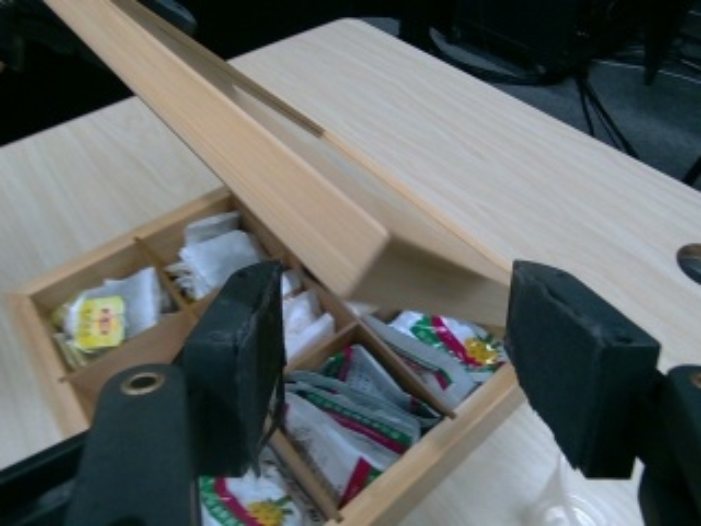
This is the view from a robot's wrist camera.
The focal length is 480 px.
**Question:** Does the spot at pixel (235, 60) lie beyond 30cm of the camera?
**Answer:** Yep

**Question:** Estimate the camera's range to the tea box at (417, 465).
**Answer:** 21.4cm

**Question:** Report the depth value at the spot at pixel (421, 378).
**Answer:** 25.6cm

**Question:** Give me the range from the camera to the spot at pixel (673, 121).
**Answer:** 157.3cm

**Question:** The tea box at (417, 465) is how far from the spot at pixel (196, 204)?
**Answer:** 21.8cm

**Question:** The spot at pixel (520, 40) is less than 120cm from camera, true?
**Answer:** Nope

